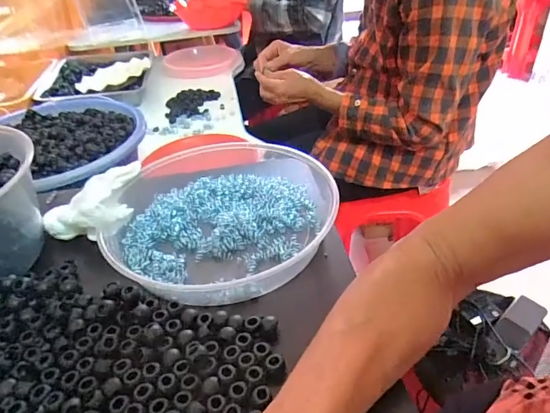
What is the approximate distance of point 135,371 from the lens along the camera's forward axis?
31.2cm

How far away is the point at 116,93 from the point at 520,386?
922mm

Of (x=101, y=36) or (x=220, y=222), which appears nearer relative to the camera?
(x=220, y=222)

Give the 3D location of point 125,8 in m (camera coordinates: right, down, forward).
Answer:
(-0.587, -0.782, 1.697)

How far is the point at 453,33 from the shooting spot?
2.221 feet

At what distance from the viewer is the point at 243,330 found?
33.3cm

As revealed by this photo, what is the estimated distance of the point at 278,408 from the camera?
0.245 m

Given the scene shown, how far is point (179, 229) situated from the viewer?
443mm

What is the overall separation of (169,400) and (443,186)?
2.737 ft

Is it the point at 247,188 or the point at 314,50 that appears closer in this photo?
the point at 247,188

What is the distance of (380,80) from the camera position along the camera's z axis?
866mm

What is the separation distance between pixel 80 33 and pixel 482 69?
118.9cm

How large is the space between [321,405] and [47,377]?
0.203 m

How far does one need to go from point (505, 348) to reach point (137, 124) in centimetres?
70.1

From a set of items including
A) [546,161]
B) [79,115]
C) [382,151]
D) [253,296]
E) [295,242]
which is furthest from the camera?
[382,151]

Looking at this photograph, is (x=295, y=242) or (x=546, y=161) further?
(x=295, y=242)

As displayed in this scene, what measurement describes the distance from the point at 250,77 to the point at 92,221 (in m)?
1.196

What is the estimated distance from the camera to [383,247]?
158.0 centimetres

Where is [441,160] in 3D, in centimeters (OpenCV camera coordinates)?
(34.2, -9.4, 87.2)

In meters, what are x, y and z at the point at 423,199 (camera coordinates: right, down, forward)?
(0.344, -0.018, 0.986)

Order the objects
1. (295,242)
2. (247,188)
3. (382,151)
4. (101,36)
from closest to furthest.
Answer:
(295,242), (247,188), (382,151), (101,36)

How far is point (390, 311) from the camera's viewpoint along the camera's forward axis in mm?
290

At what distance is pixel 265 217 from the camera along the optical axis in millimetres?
447
